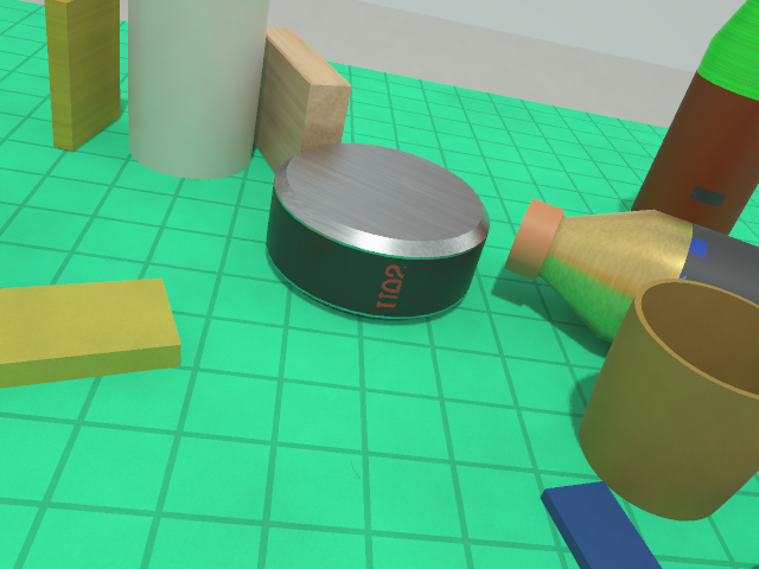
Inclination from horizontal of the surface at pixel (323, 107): 90 deg
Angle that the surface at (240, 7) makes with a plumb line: 0 deg
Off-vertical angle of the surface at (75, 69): 0 deg
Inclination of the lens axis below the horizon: 34 deg
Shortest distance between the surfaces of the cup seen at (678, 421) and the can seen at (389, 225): 59 mm
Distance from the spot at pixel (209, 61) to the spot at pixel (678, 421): 219 mm
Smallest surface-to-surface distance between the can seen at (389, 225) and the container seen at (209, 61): 42 mm
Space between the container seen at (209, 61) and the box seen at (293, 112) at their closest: 5 mm
